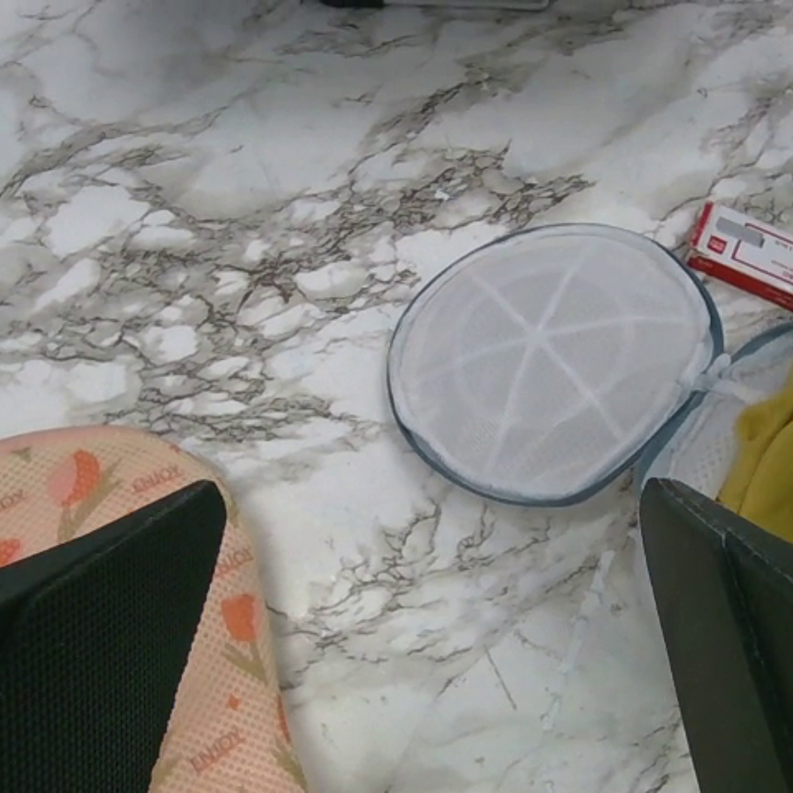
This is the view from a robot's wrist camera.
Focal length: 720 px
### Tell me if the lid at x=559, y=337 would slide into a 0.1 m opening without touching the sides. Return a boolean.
false

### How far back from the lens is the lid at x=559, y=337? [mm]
Depth: 342 mm.

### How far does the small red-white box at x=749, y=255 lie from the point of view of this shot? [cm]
The camera is 39.8 cm from the small red-white box at x=749, y=255.

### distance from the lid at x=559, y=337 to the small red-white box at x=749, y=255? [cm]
Looks like 13.7 cm.

